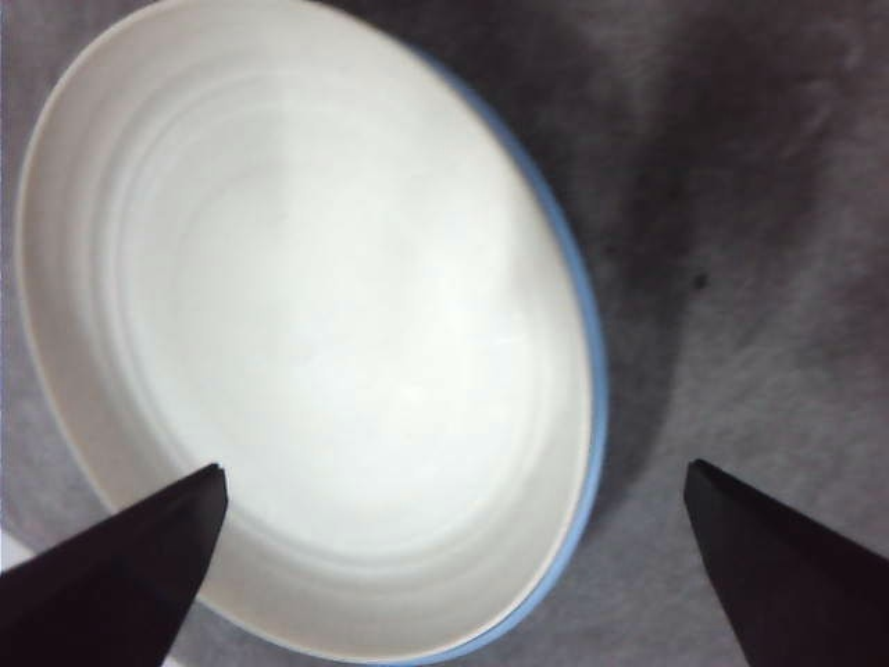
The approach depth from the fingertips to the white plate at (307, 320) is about 9.5 cm.
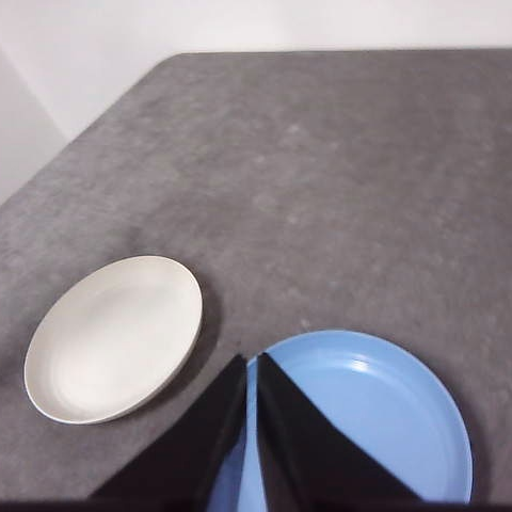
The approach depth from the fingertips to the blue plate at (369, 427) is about 19.4 cm.
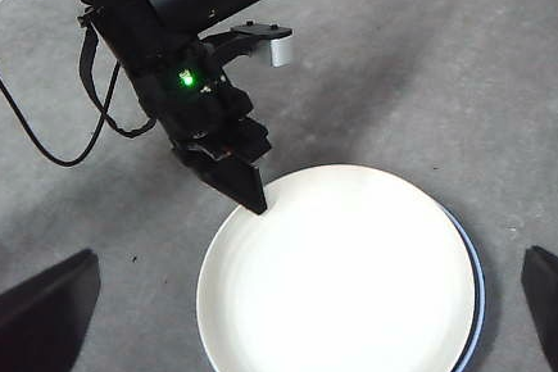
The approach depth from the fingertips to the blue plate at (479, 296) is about 25.1 cm.
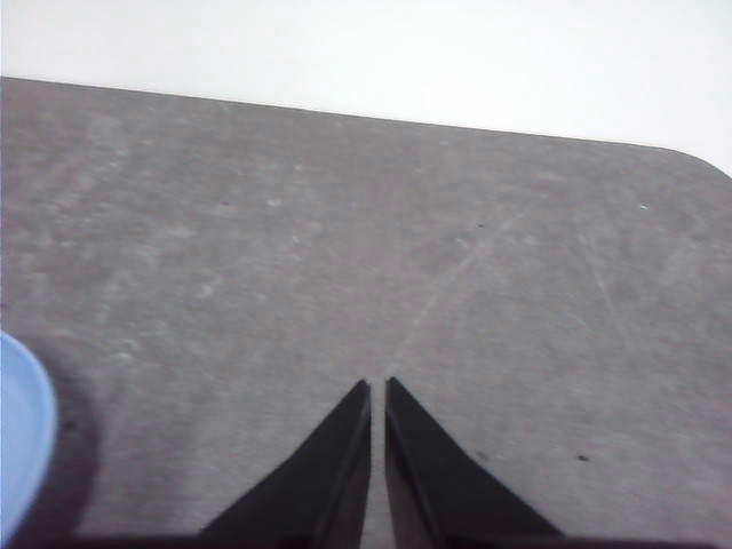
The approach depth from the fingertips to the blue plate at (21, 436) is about 8.2 cm.
